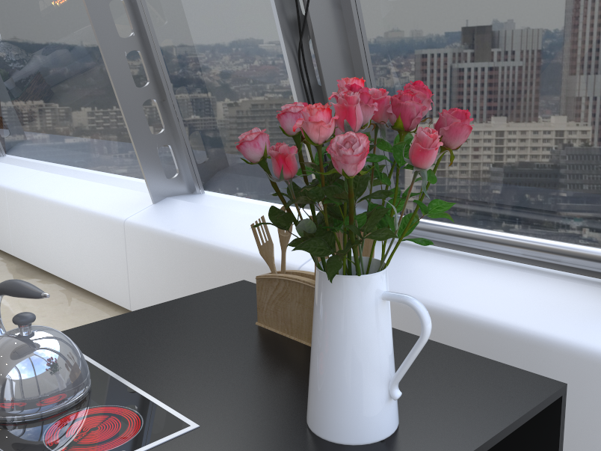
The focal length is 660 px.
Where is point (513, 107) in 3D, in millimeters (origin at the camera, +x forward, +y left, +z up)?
(2413, -778, 431)

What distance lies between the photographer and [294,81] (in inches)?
108

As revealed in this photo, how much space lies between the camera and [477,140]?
8.50ft

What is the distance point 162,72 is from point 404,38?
6.01ft

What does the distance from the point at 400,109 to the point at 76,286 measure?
13.9 ft

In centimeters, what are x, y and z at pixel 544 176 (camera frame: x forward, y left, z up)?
(245, -90, 18)

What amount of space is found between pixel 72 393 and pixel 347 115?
751mm

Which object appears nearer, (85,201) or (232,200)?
(232,200)

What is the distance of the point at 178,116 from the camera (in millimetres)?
4065

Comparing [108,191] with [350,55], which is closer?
[350,55]

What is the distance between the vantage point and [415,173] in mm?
981

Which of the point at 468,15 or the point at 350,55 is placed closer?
the point at 468,15

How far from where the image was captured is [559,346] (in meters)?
2.07

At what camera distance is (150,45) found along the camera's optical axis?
3.89m

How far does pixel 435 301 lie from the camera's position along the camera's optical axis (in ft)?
7.95

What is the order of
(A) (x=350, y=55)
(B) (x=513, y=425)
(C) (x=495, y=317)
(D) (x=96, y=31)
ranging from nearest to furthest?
(B) (x=513, y=425), (C) (x=495, y=317), (A) (x=350, y=55), (D) (x=96, y=31)

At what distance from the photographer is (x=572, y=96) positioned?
224 centimetres

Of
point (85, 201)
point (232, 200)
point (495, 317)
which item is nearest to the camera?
point (495, 317)

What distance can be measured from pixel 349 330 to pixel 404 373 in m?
0.12

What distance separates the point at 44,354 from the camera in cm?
124

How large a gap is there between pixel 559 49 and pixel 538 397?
4.53 feet

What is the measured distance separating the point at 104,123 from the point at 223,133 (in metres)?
1.43

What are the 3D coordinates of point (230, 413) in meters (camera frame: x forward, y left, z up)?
(1.21, 0.13, -0.34)
